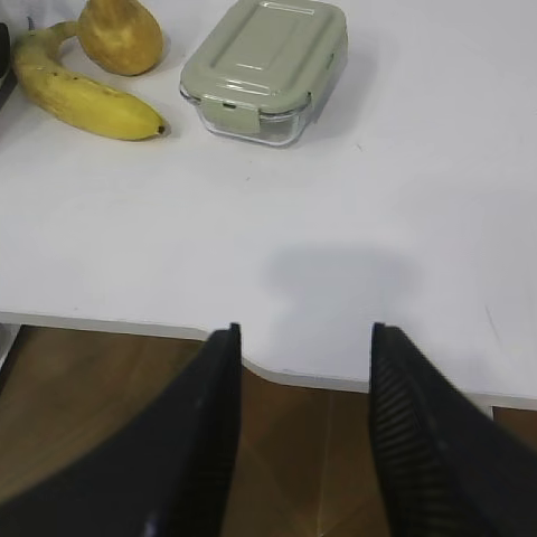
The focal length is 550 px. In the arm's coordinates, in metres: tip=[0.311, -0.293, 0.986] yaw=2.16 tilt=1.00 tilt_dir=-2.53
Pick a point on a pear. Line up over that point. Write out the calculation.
Pear: pixel (121, 37)
Where the gripper would land: (308, 504)
Gap right in the picture ≈ -0.153 m
Gap up in the picture ≈ 0.363 m
Picture right, in the arm's axes = (cos(yaw), sin(yaw)) = (cos(2.16), sin(2.16)) = (-0.556, 0.831)
Picture up, in the arm's axes = (-sin(yaw), cos(yaw)) = (-0.831, -0.556)
Move = gap right × picture right + gap up × picture up = -0.153 × (-0.556, 0.831) + 0.363 × (-0.831, -0.556) = (-0.217, -0.329) m
Goal = tip + move = (0.311, -0.293) + (-0.217, -0.329) = (0.094, -0.622) m
Length of the move = √((-0.217)² + (-0.329)²) = 0.394 m
Lined up before the move (within 0.02 m)? 0.394 ≥ 0.02, so no
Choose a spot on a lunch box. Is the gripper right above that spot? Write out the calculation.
Lunch box: pixel (266, 67)
Where the gripper would land: (308, 504)
Gap right in the picture ≈ -0.026 m
Gap up in the picture ≈ 0.295 m
Picture right, in the arm's axes = (cos(yaw), sin(yaw)) = (cos(2.16), sin(2.16)) = (-0.556, 0.831)
Picture up, in the arm's axes = (-sin(yaw), cos(yaw)) = (-0.831, -0.556)
Move = gap right × picture right + gap up × picture up = -0.026 × (-0.556, 0.831) + 0.295 × (-0.831, -0.556) = (-0.231, -0.186) m
Goal = tip + move = (0.311, -0.293) + (-0.231, -0.186) = (0.080, -0.479) m
Length of the move = √((-0.231)² + (-0.186)²) = 0.297 m
Lined up (within 0.02 m)? 0.297 ≥ 0.02, so no
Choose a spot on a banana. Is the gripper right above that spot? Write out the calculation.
Banana: pixel (76, 94)
Where the gripper would land: (308, 504)
Gap right in the picture ≈ -0.180 m
Gap up in the picture ≈ 0.299 m
Picture right, in the arm's axes = (cos(yaw), sin(yaw)) = (cos(2.16), sin(2.16)) = (-0.556, 0.831)
Picture up, in the arm's axes = (-sin(yaw), cos(yaw)) = (-0.831, -0.556)
Move = gap right × picture right + gap up × picture up = -0.180 × (-0.556, 0.831) + 0.299 × (-0.831, -0.556) = (-0.148, -0.316) m
Goal = tip + move = (0.311, -0.293) + (-0.148, -0.316) = (0.163, -0.609) m
Length of the move = √((-0.148)² + (-0.316)²) = 0.349 m
Lined up (within 0.02 m)? 0.349 ≥ 0.02, so no
